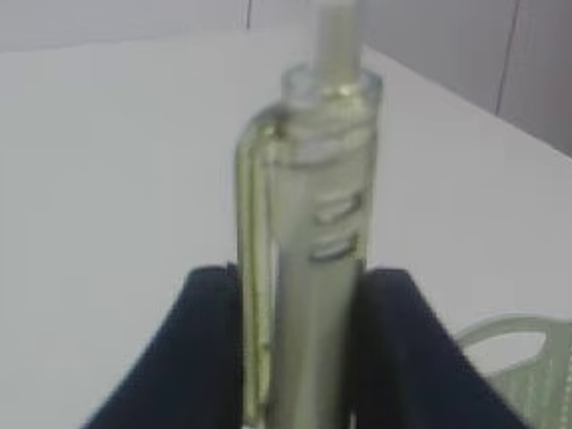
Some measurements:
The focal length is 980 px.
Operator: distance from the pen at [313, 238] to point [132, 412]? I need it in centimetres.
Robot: around 2.9 cm
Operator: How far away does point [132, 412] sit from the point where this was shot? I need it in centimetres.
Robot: around 8.8 cm
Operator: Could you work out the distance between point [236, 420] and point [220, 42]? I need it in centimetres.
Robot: around 89.9 cm
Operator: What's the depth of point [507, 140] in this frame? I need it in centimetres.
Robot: around 83.5 cm
